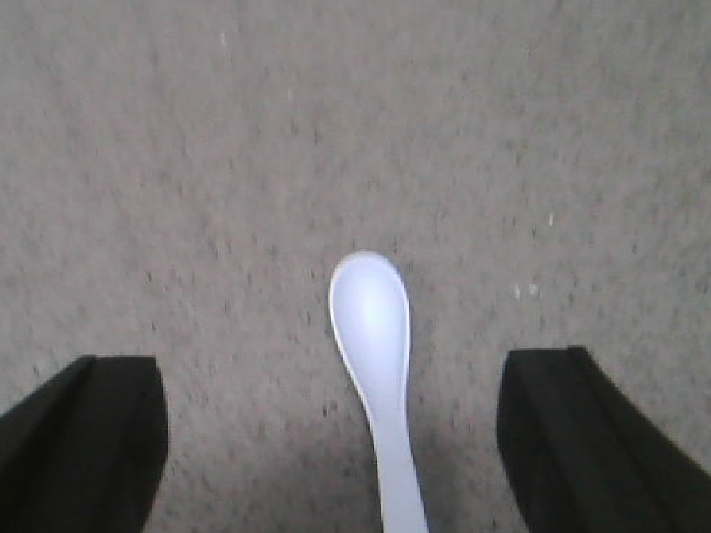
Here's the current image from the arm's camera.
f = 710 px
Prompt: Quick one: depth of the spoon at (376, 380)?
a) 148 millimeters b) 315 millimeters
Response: b

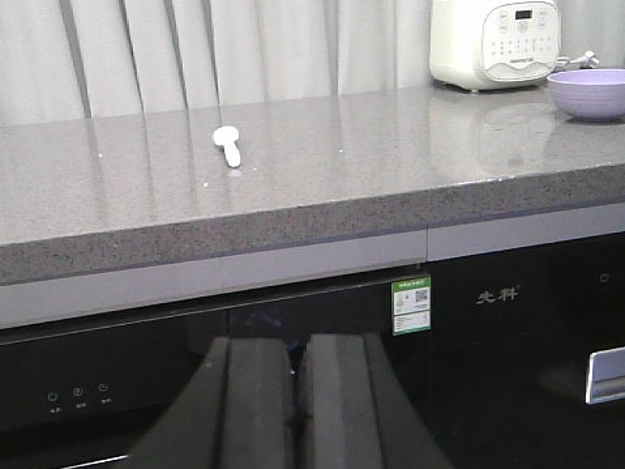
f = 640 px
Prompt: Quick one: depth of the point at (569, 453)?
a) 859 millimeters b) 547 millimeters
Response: a

